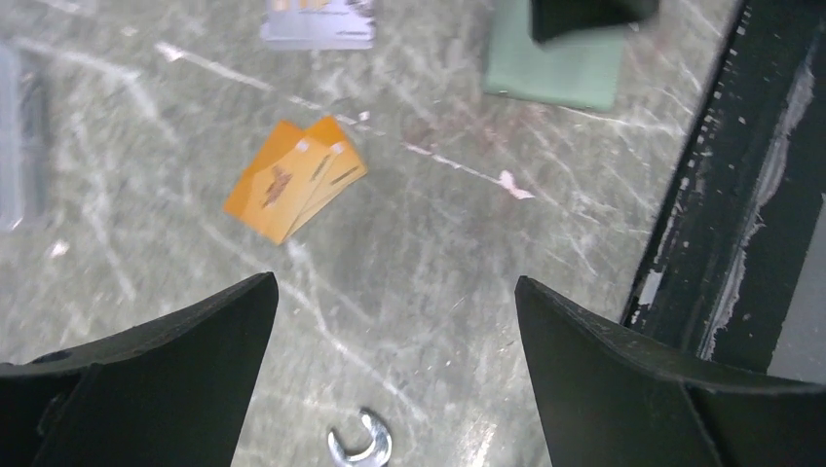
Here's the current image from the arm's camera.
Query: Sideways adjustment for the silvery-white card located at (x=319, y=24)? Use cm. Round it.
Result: Left 7 cm.
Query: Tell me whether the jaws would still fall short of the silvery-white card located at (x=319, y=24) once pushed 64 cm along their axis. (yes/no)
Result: No.
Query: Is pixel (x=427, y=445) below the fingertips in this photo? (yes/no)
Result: Yes.
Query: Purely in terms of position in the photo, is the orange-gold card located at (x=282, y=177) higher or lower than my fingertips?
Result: Higher.
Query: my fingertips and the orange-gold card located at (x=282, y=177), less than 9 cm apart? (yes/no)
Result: No.
